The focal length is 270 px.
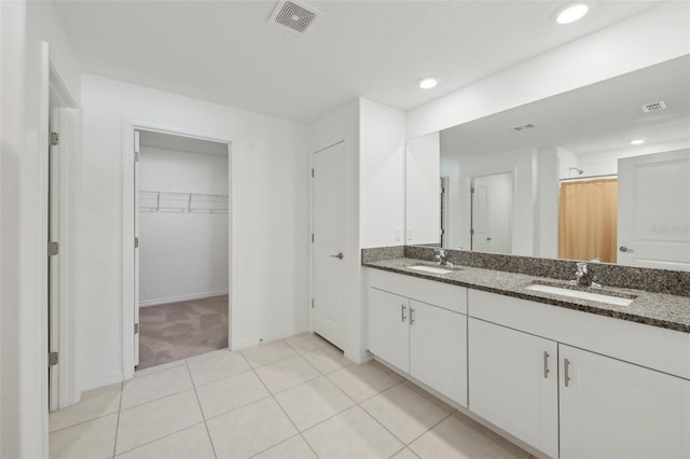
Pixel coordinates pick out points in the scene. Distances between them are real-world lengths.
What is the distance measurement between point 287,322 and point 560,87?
122 inches

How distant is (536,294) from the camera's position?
139 centimetres

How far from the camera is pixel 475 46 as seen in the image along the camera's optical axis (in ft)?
5.77

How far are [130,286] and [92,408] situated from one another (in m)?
0.85

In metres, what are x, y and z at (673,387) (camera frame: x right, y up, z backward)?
(1.25, -0.60, -1.04)

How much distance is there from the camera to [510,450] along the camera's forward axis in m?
1.53

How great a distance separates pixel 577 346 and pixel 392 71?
6.68ft

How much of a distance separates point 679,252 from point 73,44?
3.74 metres

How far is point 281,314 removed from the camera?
305 cm

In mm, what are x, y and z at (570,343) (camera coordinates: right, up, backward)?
(1056, -532, -1282)

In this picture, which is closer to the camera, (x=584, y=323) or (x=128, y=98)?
(x=584, y=323)

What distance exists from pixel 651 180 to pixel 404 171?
171cm

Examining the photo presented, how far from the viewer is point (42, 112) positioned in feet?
4.14

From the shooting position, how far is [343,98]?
253 centimetres

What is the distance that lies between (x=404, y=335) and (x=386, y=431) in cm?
65

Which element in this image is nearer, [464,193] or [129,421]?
[129,421]

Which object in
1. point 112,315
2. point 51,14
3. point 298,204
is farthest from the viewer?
point 298,204

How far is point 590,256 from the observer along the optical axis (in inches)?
67.6

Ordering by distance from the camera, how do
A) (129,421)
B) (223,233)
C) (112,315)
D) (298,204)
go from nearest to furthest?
1. (129,421)
2. (112,315)
3. (298,204)
4. (223,233)

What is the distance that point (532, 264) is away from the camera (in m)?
1.95

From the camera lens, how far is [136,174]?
2301 millimetres

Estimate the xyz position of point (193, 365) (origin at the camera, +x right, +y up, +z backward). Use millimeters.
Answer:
(-1348, -1214, -2439)

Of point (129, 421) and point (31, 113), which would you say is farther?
point (129, 421)
